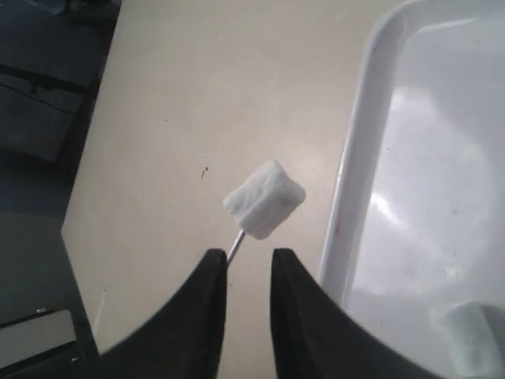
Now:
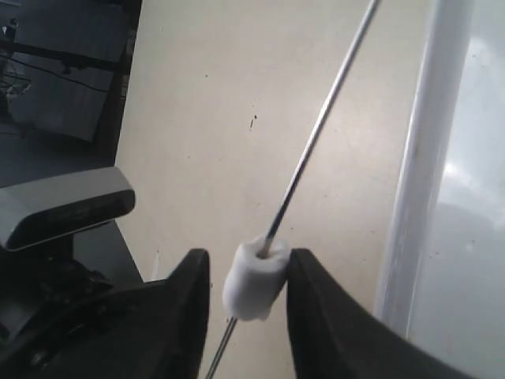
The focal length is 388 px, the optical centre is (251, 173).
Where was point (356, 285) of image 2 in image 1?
hidden
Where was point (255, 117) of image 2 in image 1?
[206, 168]
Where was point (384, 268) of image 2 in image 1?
hidden
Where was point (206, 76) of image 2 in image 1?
[166, 119]
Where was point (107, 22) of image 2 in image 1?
[81, 46]
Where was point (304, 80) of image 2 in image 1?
[252, 141]
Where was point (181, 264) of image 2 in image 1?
on the gripper
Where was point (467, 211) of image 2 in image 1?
[377, 287]
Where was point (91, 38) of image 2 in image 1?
[62, 60]
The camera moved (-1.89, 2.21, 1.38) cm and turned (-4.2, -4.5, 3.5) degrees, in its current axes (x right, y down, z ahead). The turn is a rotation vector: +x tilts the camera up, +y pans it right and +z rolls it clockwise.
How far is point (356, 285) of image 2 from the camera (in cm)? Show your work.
In image 1: hidden, so can't triangulate
Depth by eye ≈ 24.6 cm
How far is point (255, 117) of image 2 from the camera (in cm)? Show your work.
In image 1: (206, 168)
Lens distortion: small
Without the rotation = (206, 168) rotated by (4.2, 4.5, -3.5) degrees = (235, 141)
Shift in y = 141 - 117 = 24 px
Pixels from centre = 141 - 173 = -32 px
Depth = (focal length * move down - pixels from centre * move ahead) / shift = (388 * 2.21 - (-32) * 1.38) / 24 = (857.48 - (-44.16)) / 24 = 901.64 / 24 = 37.6 cm
